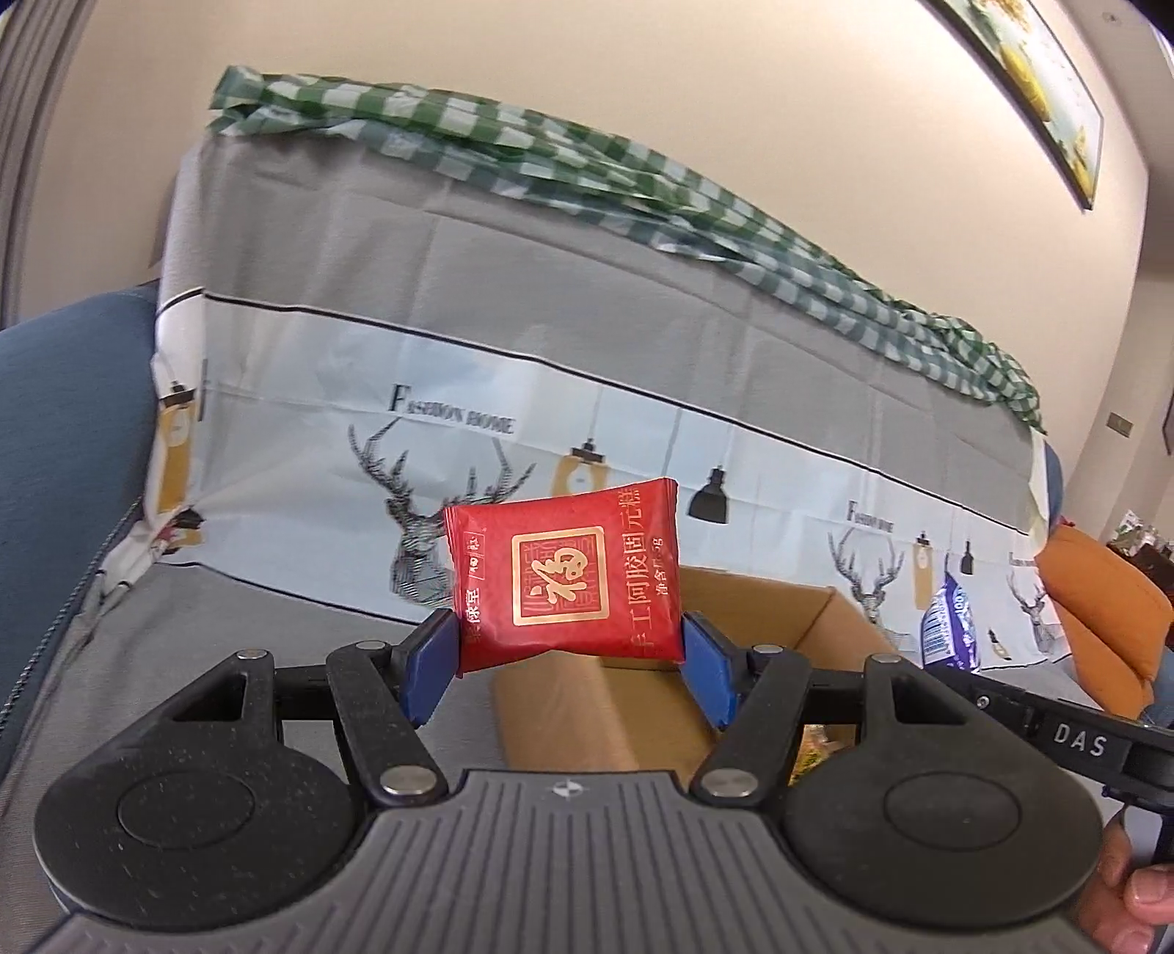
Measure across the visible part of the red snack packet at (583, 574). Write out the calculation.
True size ~ 6.2 cm
Edge pixels: (455, 581), (677, 569)
Size in the image = sqrt((677 - 455)**2 + (581 - 569)**2) = 222 px
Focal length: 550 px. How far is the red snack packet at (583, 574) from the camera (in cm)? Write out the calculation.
Depth = focal length * true size / size in the image = 550 * 6.2 / 222 = 15.4 cm
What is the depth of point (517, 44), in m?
0.552
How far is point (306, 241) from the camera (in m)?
0.448
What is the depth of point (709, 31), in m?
0.588
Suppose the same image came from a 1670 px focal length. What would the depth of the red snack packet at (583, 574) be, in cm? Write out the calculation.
Depth = focal length * true size / size in the image = 1670 * 6.2 / 222 = 46.6 cm
